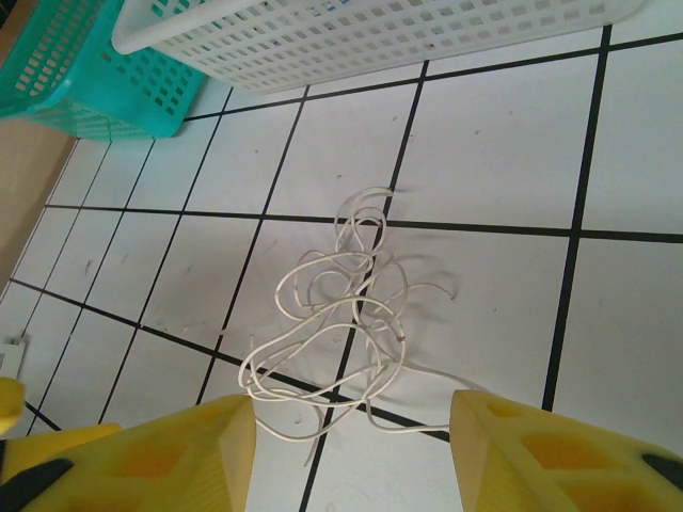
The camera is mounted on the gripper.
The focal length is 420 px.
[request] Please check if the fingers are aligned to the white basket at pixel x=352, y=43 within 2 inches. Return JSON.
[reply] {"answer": false}
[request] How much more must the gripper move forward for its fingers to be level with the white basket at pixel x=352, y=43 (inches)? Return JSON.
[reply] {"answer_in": 8.4}
